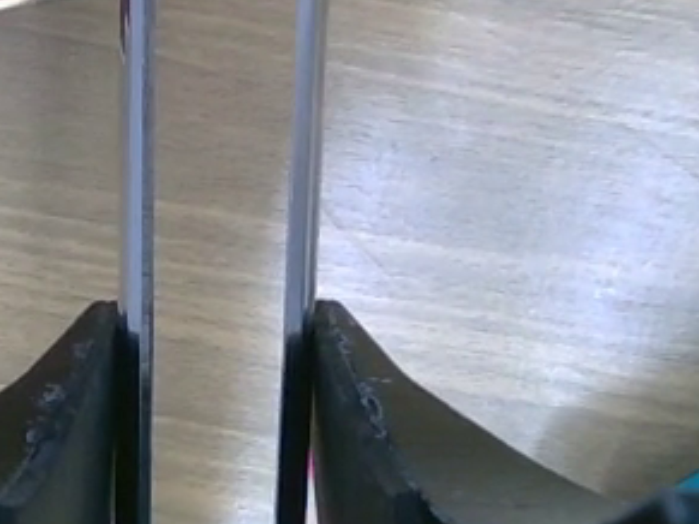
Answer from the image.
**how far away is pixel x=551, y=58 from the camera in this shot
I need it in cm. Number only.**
22.1

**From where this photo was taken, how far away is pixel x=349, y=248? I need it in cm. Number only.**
24.3

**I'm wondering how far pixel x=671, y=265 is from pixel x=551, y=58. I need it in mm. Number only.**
64

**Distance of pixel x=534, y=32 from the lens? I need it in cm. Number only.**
21.8

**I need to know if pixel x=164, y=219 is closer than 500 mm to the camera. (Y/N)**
Y.

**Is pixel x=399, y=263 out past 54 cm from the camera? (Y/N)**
N.

